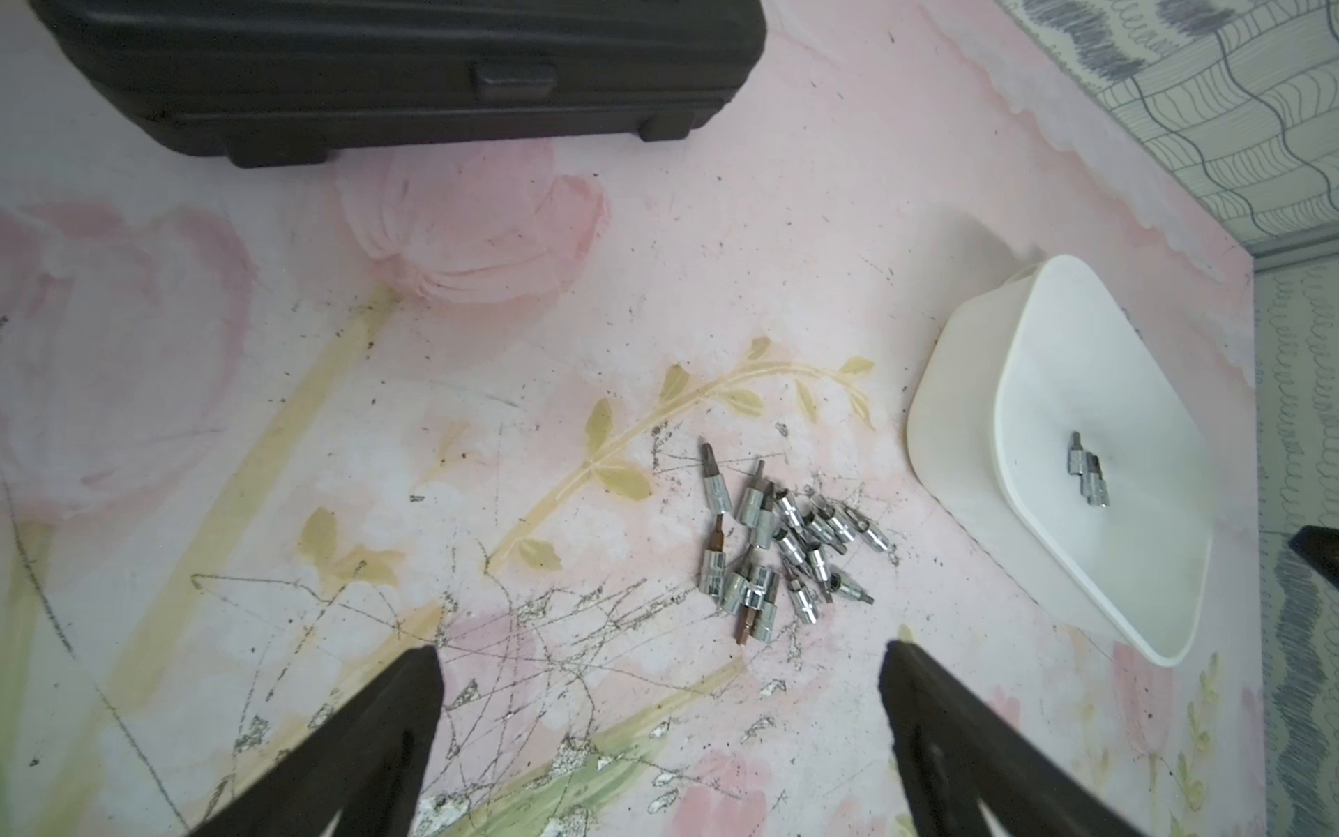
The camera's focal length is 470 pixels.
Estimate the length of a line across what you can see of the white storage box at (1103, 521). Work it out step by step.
Physical span ~ 25.4 cm
Edge pixels: (962, 305), (1187, 650)
Span in the image = sqrt((1187 - 962)**2 + (650 - 305)**2) = 412 px
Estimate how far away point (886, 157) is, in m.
0.320
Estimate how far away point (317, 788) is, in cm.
6.4
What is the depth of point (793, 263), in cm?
27.9
